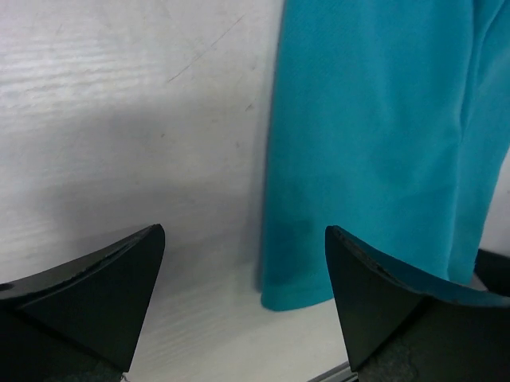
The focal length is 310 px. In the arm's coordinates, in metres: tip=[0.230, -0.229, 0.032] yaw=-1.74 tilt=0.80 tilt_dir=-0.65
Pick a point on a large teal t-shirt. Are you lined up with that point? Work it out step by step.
Large teal t-shirt: pixel (390, 130)
Going straight down, the gripper lands at: (229, 220)
Offset right in the picture ≈ 0.099 m
Offset up in the picture ≈ 0.047 m
Picture right, in the arm's axes = (cos(yaw), sin(yaw)) = (cos(-1.74), sin(-1.74)) = (-0.168, -0.986)
Picture up, in the arm's axes = (-sin(yaw), cos(yaw)) = (0.986, -0.168)
Move = offset right × picture right + offset up × picture up = 0.099 × (-0.168, -0.986) + 0.047 × (0.986, -0.168) = (0.030, -0.106) m
Target = tip + move = (0.230, -0.229) + (0.030, -0.106) = (0.260, -0.335) m
Distance to move = √(0.030² + (-0.106)²) = 0.110 m
Lined up (within 0.02 m)? 0.110 ≥ 0.02, so no
